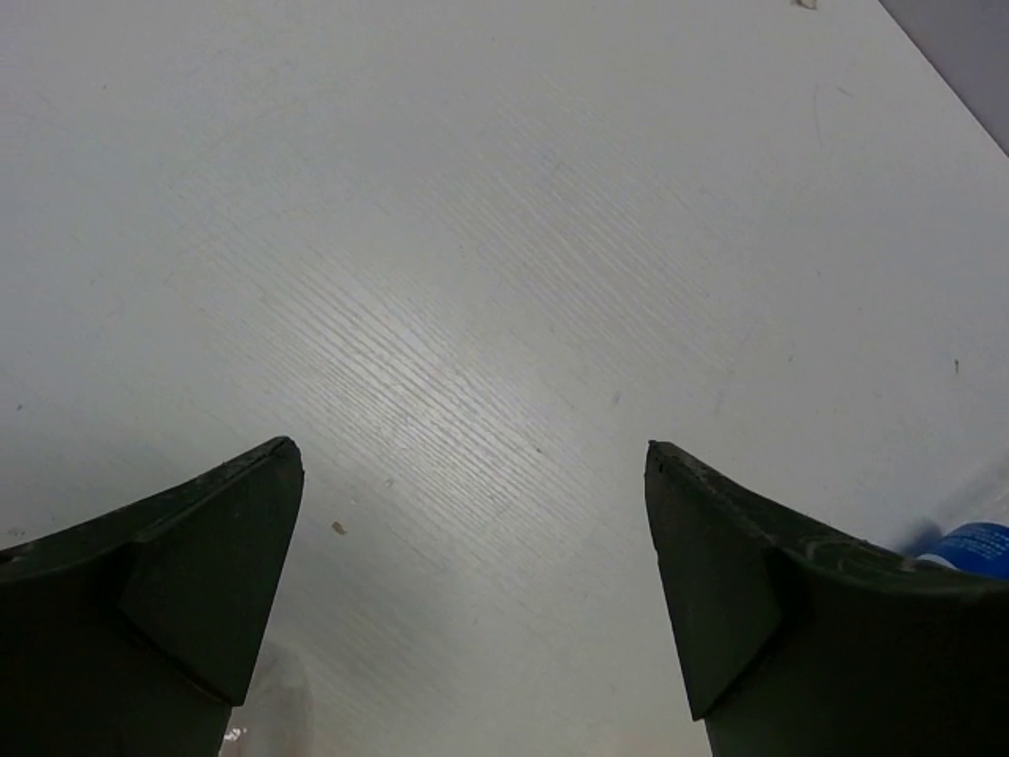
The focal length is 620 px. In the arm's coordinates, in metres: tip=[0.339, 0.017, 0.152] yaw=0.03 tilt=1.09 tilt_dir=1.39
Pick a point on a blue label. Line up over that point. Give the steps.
Blue label: at (975, 548)
Where the gripper would land: (370, 469)
Gap right in the image ~ 0.324 m
Gap up in the image ~ -0.043 m
Image right, in the arm's axes = (cos(yaw), sin(yaw)) = (cos(0.03), sin(0.03)) = (1.000, 0.030)
Image up, in the arm's axes = (-sin(yaw), cos(yaw)) = (-0.030, 1.000)
Move = gap right * image right + gap up * image up = 0.324 * (1.000, 0.030) + (-0.043) * (-0.030, 1.000) = (0.325, -0.033) m
Target = tip + move = (0.339, 0.017) + (0.325, -0.033) = (0.664, -0.016) m
Distance to move = sqrt(0.325**2 + (-0.033)**2) = 0.327 m
Lined up before the move (within 0.02 m)? 0.327 >= 0.02, so no
